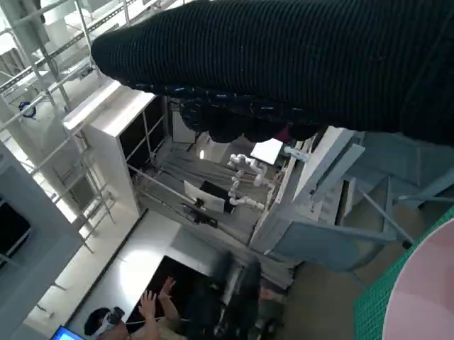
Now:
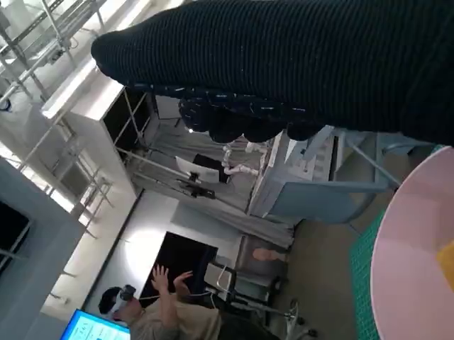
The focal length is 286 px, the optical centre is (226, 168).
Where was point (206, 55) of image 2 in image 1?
moved
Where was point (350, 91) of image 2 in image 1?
on the gripper
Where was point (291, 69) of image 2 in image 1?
on the gripper
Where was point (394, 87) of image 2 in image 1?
on the gripper
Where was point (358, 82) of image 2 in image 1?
on the gripper
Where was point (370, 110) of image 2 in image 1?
on the gripper
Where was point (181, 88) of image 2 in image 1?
on the gripper
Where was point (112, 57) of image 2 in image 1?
on the gripper
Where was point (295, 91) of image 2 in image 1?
on the gripper
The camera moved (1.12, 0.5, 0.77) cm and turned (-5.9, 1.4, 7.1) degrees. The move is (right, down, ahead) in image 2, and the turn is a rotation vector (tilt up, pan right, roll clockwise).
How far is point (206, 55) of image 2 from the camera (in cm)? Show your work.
Match in image 1: it moved, so can't triangulate
Depth by eye ≈ 7.3 cm
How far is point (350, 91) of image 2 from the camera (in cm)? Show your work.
Match in image 1: it moves with the camera, so can't triangulate
Depth by eye ≈ 6.4 cm
